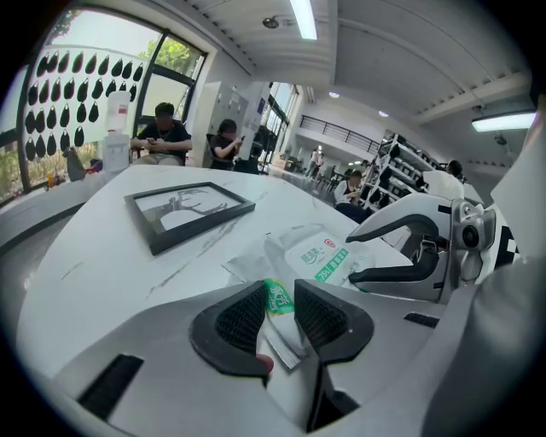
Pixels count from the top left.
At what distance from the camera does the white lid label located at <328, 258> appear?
approximately 147 mm

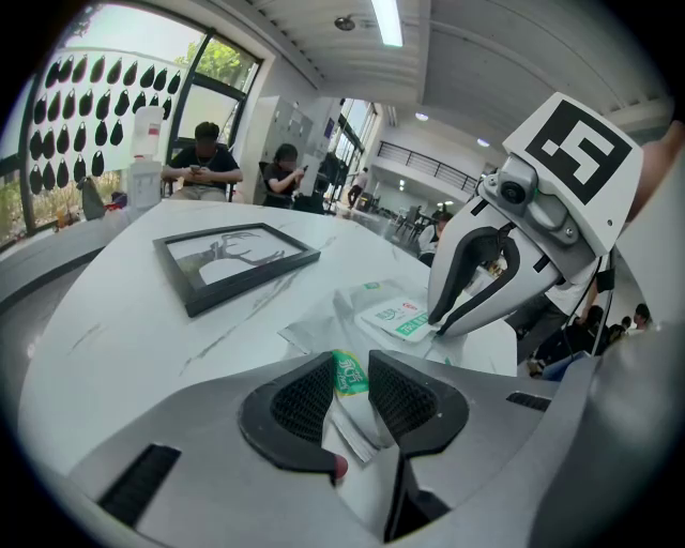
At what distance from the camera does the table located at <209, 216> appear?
approximately 277 mm

